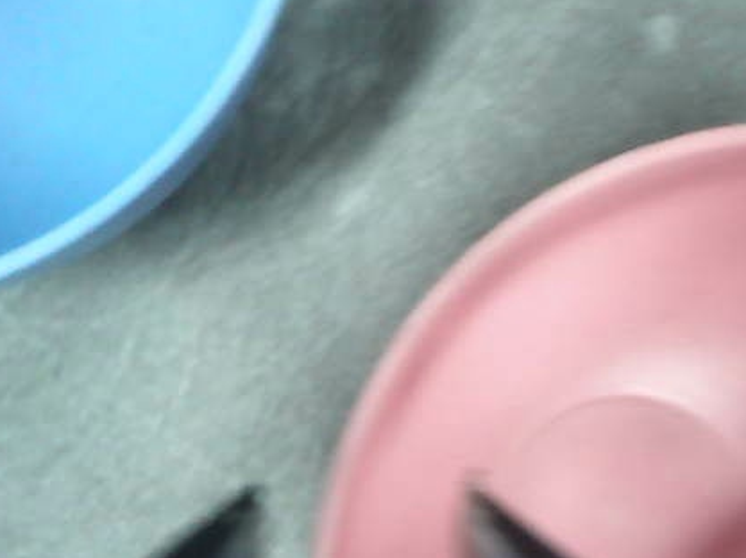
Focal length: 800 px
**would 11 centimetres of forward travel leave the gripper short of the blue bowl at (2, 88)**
No.

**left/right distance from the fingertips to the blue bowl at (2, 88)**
Left: 8.1 centimetres.

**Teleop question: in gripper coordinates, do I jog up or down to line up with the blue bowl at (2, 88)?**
Up.

